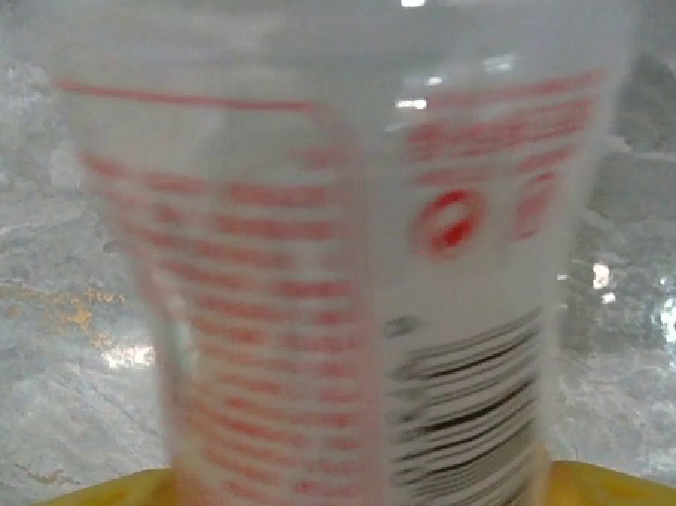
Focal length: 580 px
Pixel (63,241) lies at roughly twelve centimetres from the camera.
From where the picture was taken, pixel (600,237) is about ten centimetres away.
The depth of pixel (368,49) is nine centimetres.
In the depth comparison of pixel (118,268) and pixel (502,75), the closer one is pixel (502,75).
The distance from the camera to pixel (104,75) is ten centimetres.
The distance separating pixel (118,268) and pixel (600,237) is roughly nine centimetres.
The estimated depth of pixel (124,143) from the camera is ten centimetres.
